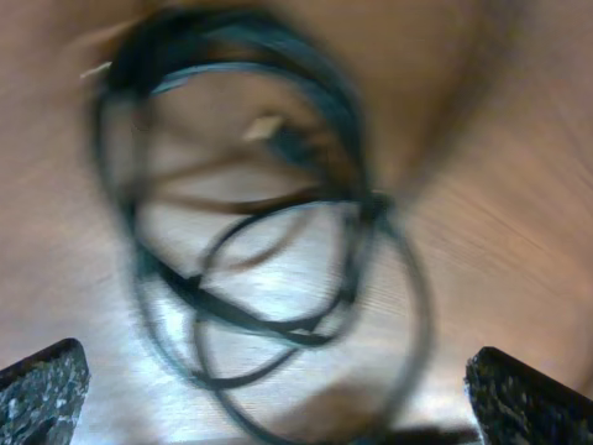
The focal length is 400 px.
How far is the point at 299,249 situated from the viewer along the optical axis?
238 mm

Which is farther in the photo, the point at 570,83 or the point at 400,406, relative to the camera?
the point at 400,406

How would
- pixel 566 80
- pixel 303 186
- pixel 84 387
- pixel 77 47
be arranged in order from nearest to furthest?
pixel 84 387, pixel 77 47, pixel 303 186, pixel 566 80

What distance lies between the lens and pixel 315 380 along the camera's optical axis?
304 mm

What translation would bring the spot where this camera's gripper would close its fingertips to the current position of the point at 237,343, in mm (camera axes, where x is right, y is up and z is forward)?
(-33, -41, 152)

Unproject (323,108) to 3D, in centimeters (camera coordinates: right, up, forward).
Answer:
(1.3, 5.8, 20.5)

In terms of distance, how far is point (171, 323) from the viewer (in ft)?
0.71

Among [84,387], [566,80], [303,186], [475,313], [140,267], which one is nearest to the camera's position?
[84,387]

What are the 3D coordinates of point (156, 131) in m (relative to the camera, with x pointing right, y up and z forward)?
(-0.060, 0.039, 0.170)

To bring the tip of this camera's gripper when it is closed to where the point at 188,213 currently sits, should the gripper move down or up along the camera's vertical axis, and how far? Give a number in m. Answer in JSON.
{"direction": "up", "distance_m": 0.038}

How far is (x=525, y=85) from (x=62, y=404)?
311 millimetres

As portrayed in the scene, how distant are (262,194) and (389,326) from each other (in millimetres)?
176

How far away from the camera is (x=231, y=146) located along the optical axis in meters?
0.19

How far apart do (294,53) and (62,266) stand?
14.2cm

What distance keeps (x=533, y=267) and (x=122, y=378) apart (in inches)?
14.98

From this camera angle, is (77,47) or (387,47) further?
(387,47)

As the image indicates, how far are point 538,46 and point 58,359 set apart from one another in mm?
311

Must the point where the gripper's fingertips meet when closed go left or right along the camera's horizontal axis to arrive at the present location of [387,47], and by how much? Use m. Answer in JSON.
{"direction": "right", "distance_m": 0.050}

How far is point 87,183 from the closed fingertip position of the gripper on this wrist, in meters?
0.12

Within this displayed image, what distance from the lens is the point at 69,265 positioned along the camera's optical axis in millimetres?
175

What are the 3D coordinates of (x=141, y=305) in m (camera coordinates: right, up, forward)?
(-0.079, -0.042, 0.202)

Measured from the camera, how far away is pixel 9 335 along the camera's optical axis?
6.92 inches

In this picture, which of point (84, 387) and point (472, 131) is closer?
point (84, 387)

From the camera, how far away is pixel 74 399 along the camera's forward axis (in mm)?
87

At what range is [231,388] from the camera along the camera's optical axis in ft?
0.86

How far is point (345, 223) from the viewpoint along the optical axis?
0.25m

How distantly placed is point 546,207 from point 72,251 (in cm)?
37.5
